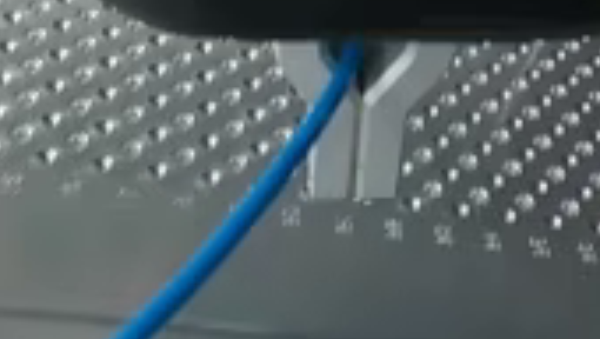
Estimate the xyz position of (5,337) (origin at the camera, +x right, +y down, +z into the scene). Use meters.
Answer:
(-0.087, 0.050, 0.319)

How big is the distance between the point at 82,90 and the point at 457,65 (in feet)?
0.588

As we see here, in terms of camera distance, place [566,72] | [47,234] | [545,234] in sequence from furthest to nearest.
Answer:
[566,72], [545,234], [47,234]

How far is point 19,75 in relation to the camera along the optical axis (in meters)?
0.406

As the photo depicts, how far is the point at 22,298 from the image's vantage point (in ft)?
1.085

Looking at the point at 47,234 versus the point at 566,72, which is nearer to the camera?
the point at 47,234

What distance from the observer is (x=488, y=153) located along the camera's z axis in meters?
0.451

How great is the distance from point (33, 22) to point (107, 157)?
82mm

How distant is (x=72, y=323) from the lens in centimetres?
32.9

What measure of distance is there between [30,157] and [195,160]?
6.1 cm

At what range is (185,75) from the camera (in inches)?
17.10

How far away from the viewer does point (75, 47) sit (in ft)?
1.408

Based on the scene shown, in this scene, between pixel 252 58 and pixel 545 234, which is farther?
pixel 252 58

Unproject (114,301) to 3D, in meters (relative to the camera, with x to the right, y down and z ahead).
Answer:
(-0.059, 0.042, 0.340)

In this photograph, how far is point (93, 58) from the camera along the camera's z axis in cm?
42.7

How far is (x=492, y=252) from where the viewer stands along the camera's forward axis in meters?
0.406

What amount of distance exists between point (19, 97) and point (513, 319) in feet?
0.649
